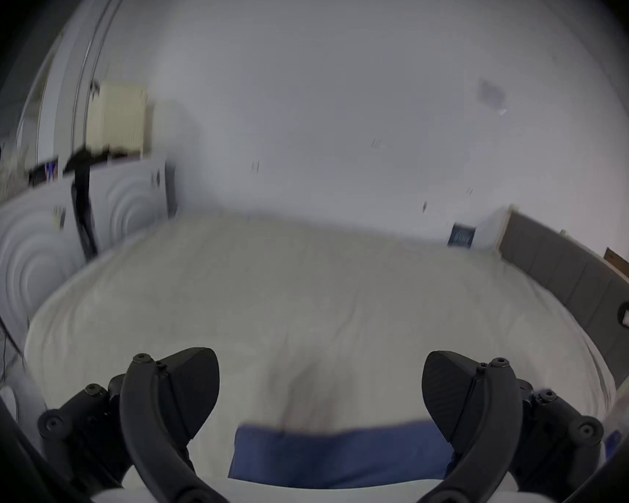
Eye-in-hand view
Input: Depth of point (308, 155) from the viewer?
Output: approx. 1.041m
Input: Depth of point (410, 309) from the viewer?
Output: approx. 0.524m
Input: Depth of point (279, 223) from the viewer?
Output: approx. 1.033m
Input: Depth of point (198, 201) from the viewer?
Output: approx. 1.232m
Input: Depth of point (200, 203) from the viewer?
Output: approx. 1.235m
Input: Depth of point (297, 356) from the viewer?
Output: approx. 0.374m
